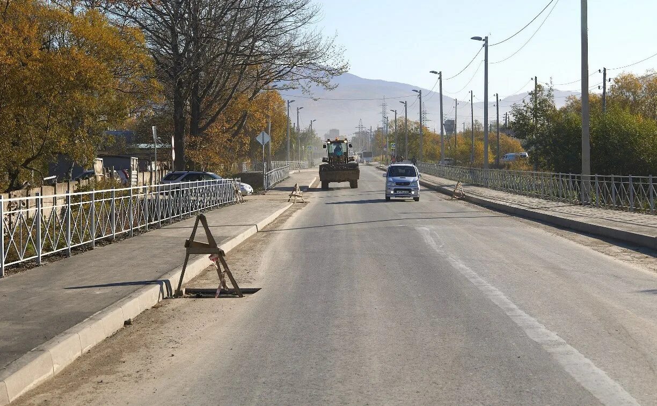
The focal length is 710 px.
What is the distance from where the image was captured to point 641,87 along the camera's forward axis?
7831 cm

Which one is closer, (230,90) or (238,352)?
(238,352)

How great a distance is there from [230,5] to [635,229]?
75.3 ft

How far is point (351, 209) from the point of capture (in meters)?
27.0

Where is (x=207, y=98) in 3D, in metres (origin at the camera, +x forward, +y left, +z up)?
(40.25, 6.82, 5.89)

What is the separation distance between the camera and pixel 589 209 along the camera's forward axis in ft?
76.4

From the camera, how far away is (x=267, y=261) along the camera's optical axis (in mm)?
12391

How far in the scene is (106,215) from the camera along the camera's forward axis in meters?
14.3

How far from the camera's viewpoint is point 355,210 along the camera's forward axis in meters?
26.0

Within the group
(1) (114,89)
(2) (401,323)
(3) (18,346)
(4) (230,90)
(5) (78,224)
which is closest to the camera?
(3) (18,346)

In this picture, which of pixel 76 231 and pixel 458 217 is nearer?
pixel 76 231

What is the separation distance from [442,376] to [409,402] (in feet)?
2.20

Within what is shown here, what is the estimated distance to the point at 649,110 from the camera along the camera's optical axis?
253 ft

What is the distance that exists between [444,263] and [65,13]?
1310cm

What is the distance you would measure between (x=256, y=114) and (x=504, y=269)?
42409 millimetres

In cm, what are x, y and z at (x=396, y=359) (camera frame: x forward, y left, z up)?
(571, -54, -125)

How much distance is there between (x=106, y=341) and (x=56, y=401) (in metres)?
1.80

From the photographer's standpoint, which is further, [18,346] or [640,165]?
[640,165]

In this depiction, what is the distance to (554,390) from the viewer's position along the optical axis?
15.8 ft

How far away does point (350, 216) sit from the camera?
23047mm

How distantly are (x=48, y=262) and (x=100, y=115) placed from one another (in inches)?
389

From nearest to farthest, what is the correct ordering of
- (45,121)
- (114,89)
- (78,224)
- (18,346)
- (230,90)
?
(18,346) → (78,224) → (45,121) → (114,89) → (230,90)

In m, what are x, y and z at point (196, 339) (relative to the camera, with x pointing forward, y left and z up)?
(6.63, 1.23, -1.26)
